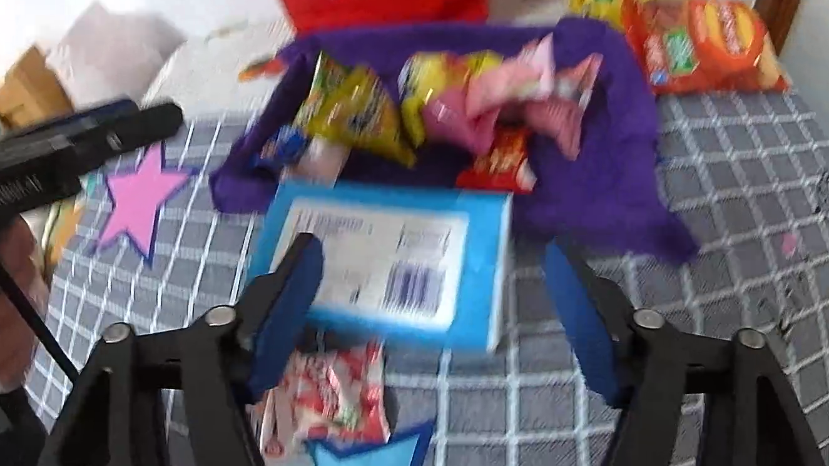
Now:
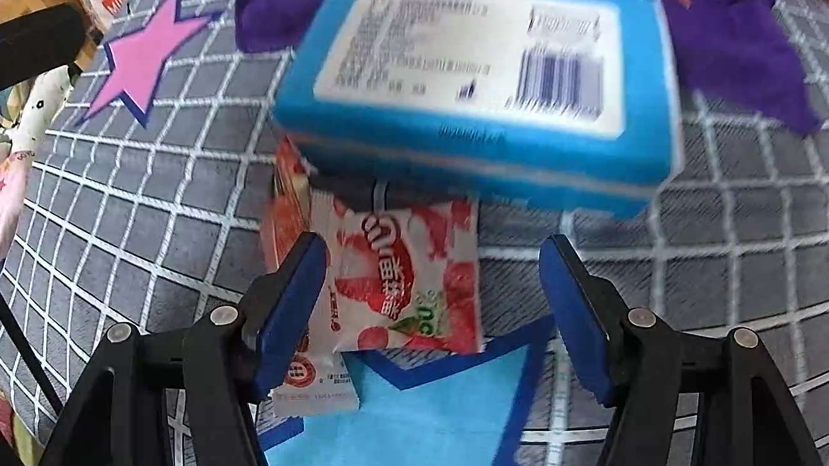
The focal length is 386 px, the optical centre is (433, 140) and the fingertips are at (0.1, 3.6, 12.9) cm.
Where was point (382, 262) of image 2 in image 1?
[320, 386]
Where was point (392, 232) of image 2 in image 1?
[325, 368]
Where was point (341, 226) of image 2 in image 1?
[294, 362]
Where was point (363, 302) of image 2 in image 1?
[311, 407]
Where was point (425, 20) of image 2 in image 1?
[332, 236]
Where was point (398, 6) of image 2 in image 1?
[315, 222]
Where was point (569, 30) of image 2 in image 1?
[426, 245]
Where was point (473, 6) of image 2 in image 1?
[363, 225]
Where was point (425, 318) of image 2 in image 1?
[349, 419]
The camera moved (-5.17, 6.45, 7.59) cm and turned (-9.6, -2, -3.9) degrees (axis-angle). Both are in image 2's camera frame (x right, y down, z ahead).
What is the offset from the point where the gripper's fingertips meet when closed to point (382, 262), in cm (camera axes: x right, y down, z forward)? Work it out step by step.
Same point in image 1: (320, 386)
Lens distortion: too large to triangulate
Depth by eye ≈ 14.5 cm
Right of the camera ≈ -2.0 cm
Down from the camera ≈ 4.8 cm
From the fingertips = (right, down, depth) - fingertips = (-2.0, 4.8, 14.5) - (0.1, 3.6, 12.9) = (-2.1, 1.2, 1.6) cm
Between the fingers? maybe
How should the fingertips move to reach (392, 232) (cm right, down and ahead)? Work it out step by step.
Same point in image 1: (325, 368)
Lens distortion: too large to triangulate
Depth by eye ≈ 14.5 cm
Right of the camera = (x - centre x) * depth / focal length = (392 - 433) * 14.5 / 386 = -1.5 cm
Down from the camera = (y - centre y) * depth / focal length = (232 - 140) * 14.5 / 386 = 3.5 cm
From the fingertips = (right, down, depth) - fingertips = (-1.5, 3.5, 14.5) - (0.1, 3.6, 12.9) = (-1.6, -0.1, 1.6) cm
Between the fingers? no
